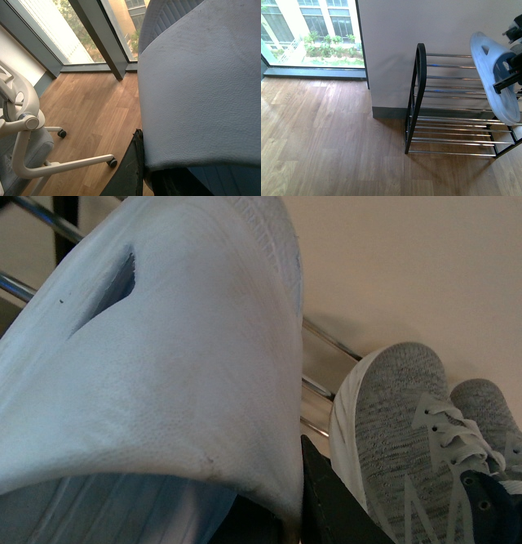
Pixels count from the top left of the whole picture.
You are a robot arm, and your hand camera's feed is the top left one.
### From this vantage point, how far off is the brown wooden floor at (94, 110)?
44.9in

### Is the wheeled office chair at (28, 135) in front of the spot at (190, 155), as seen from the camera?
no

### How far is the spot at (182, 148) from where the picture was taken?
2.5in

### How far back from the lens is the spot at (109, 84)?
49.6in

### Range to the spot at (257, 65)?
2.3in

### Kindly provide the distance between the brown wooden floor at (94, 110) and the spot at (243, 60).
44.2in

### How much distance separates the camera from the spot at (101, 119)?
41.6in

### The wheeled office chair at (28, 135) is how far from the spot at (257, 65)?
22.3in

